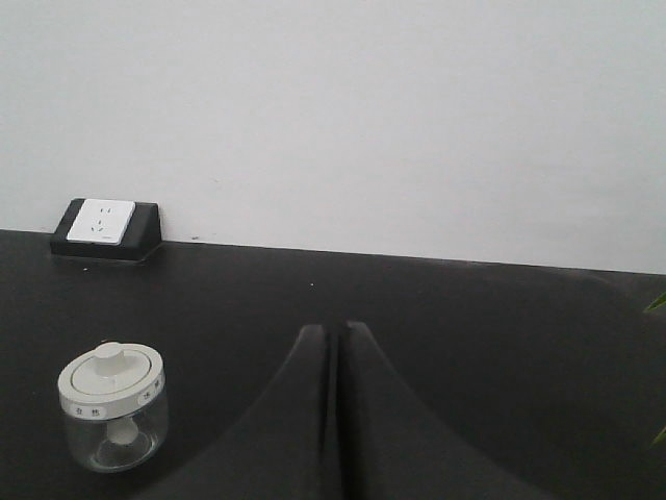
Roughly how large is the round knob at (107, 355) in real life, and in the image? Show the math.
Physical size ≈ 2.7 cm
Edge pixels: (105, 344), (113, 375)
Size in pixels = √((113 − 105)² + (375 − 344)²) = 32 px
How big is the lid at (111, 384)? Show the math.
Physical size ≈ 6.1 cm
Edge pixels: (111, 342), (111, 418)
Size in pixels = 418 − 342 = 76 px
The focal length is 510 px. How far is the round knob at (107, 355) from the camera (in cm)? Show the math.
Depth = focal length × physical size ÷ size in pixels = 510 × 2.7 ÷ 32 = 43.0 cm
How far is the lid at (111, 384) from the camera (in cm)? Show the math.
Depth = focal length × physical size ÷ size in pixels = 510 × 6.1 ÷ 76 = 40.9 cm
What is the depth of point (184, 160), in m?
0.842
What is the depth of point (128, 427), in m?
0.409
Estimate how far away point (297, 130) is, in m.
0.805
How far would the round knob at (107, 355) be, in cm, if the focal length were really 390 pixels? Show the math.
Depth = focal length × physical size ÷ size in pixels = 390 × 2.7 ÷ 32 = 32.9 cm
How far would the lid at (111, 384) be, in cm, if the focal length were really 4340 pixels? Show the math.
Depth = focal length × physical size ÷ size in pixels = 4340 × 6.1 ÷ 76 = 348.3 cm
